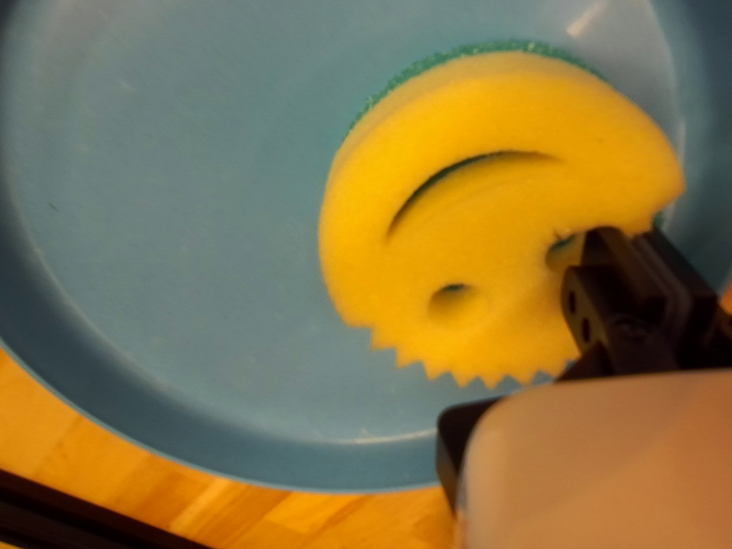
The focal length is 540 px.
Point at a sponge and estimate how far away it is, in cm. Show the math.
Pixel: (484, 228)
Endpoints: (395, 351), (576, 67)
Apparent size = √((576 - 395)² + (351 - 67)²) = 337 px
True size ≈ 9.6 cm
Depth = focal length · true size / apparent size = 540 · 9.6 / 337 = 15.4 cm
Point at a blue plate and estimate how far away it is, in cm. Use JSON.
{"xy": [109, 197], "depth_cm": 17.8}
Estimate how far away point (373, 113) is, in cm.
13.5
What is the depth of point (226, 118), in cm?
16.6
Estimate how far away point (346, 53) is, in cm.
15.7
